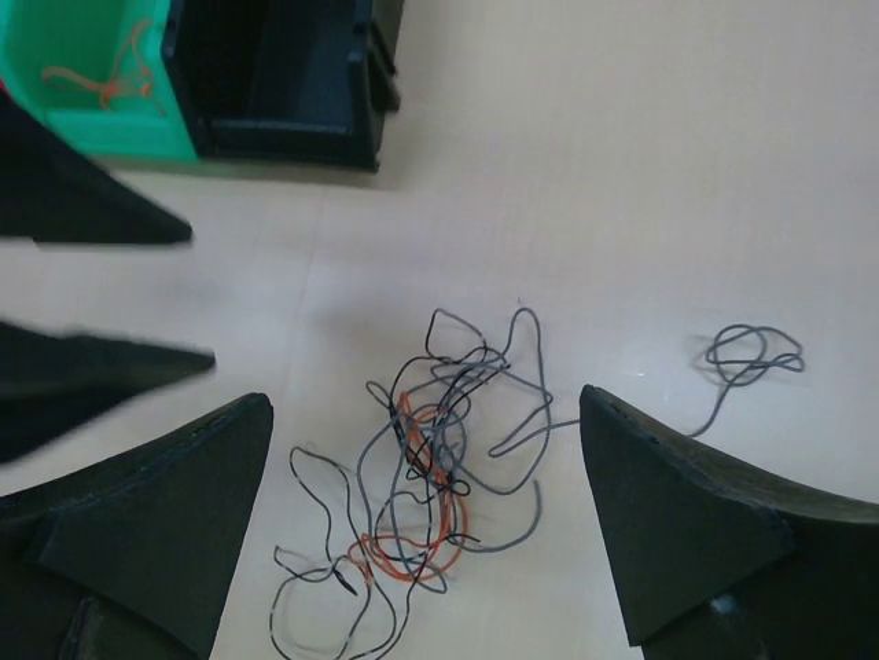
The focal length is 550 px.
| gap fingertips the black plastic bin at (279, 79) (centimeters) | 31.7 |
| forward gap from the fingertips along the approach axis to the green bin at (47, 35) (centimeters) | 29.7 |
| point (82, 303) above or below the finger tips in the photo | above |
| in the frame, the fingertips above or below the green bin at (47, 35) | below |
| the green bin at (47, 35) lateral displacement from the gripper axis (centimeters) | 25.3 to the left |
